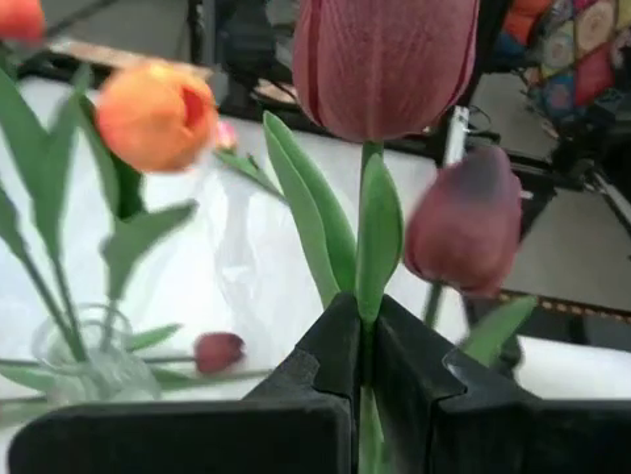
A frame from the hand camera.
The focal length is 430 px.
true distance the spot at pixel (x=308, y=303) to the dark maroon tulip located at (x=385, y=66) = 0.406 meters
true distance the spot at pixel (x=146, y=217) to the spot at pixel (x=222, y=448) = 0.147 meters
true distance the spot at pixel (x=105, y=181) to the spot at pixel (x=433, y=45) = 0.131 meters
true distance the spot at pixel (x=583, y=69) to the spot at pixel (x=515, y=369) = 3.050 meters
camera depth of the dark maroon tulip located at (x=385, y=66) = 0.085 meters
